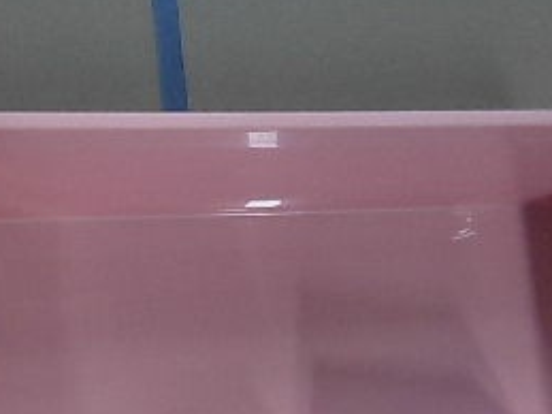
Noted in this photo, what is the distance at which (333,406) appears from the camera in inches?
14.05

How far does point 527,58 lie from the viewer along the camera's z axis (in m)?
0.42

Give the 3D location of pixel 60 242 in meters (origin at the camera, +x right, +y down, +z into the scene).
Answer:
(-0.074, 0.012, 0.333)

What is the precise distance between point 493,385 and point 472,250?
0.05 meters

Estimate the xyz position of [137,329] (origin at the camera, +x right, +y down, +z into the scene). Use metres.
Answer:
(-0.048, 0.042, 0.337)

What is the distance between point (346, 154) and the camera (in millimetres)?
300

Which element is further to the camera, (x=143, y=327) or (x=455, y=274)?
(x=455, y=274)

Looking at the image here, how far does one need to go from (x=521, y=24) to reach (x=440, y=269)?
0.11m

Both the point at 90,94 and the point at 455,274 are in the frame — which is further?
the point at 455,274

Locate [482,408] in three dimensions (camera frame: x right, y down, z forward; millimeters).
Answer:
(75, 74, 377)

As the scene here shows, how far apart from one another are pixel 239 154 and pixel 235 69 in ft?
0.30

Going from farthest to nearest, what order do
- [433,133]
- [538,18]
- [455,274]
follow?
[538,18], [455,274], [433,133]

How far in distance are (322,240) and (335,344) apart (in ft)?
0.12

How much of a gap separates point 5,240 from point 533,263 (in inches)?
7.93

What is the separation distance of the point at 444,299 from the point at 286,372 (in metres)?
0.07

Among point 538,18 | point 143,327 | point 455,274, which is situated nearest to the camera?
point 143,327

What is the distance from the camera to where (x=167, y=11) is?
36.5cm

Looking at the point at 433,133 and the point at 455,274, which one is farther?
the point at 455,274

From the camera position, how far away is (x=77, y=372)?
328mm

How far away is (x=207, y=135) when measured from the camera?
0.869 feet

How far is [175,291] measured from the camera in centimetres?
34.5

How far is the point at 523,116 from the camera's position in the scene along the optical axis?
289 millimetres

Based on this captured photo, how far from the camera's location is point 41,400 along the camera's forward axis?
322mm
